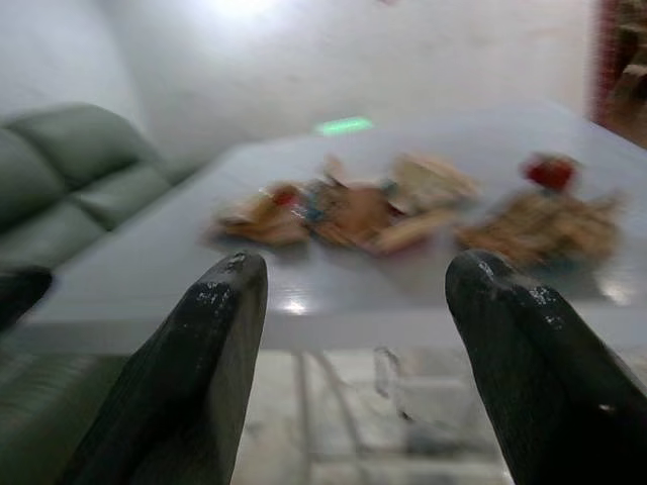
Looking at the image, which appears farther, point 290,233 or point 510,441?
point 290,233

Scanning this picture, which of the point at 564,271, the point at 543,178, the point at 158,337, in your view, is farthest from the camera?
the point at 543,178

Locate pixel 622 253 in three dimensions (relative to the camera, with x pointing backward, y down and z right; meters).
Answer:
(-0.327, 0.013, 0.239)

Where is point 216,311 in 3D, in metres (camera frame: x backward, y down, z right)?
(-0.067, 0.012, -0.017)

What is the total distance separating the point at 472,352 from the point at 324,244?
370 mm

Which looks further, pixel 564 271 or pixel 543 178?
pixel 543 178

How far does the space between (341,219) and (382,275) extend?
0.09 m

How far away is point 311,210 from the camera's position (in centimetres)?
47.3

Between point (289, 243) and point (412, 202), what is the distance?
0.15 meters

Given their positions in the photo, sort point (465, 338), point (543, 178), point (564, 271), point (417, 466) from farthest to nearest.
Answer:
point (417, 466)
point (543, 178)
point (564, 271)
point (465, 338)

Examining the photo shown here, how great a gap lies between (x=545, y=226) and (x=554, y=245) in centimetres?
3.6

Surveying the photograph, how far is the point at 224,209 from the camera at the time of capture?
0.52 metres

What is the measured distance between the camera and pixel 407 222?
0.42m

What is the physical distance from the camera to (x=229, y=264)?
8.8 cm

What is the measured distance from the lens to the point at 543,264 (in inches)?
12.98

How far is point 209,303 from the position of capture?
0.07 m

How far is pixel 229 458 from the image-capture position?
0.231 feet

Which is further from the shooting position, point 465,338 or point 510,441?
point 465,338

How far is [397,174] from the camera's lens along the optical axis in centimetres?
50.5

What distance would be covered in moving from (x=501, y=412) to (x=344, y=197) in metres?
0.39

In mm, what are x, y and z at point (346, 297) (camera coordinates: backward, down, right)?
(-353, 52, 20)

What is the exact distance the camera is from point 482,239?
0.37 metres
